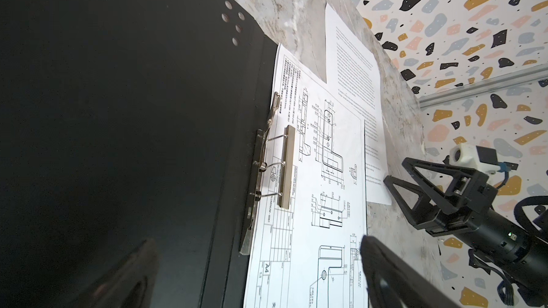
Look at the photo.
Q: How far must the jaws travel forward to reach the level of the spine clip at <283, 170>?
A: 8.1cm
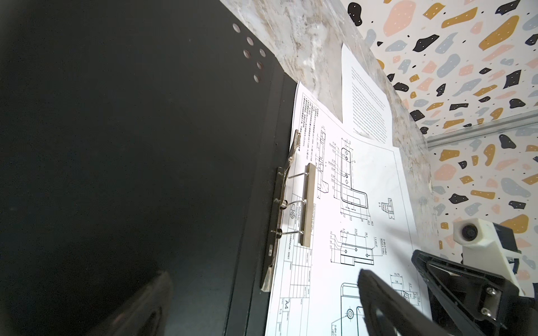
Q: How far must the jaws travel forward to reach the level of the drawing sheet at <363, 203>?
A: 16.9cm
